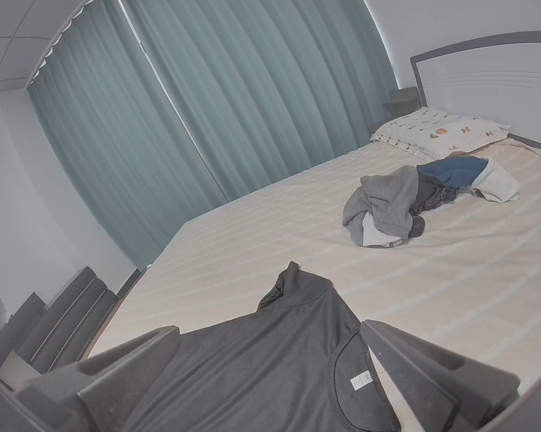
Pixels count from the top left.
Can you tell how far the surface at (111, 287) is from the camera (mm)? 1825
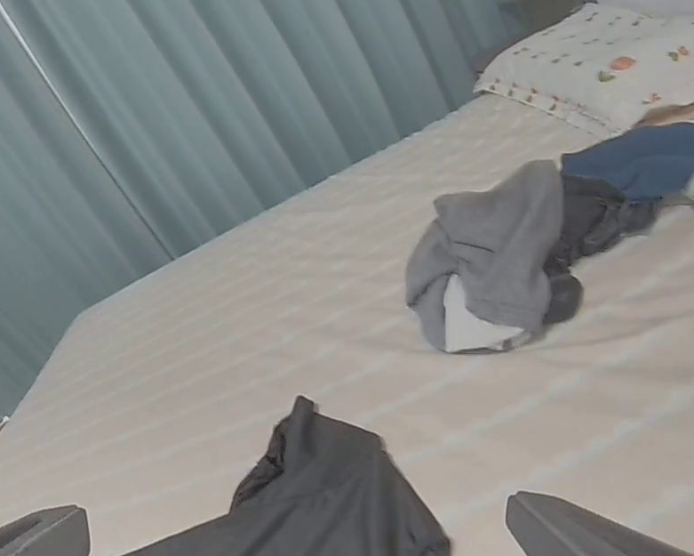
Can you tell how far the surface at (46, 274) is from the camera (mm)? 1700
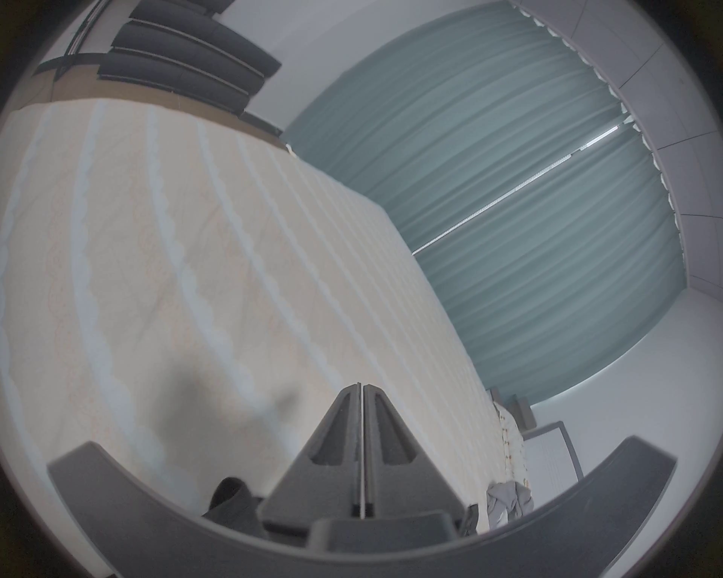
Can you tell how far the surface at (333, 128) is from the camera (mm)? 1323
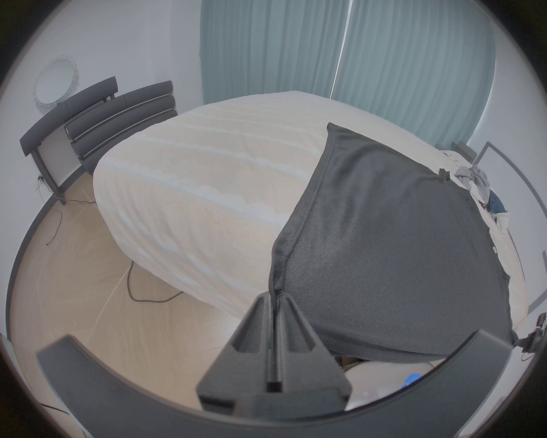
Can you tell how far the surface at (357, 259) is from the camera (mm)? 110
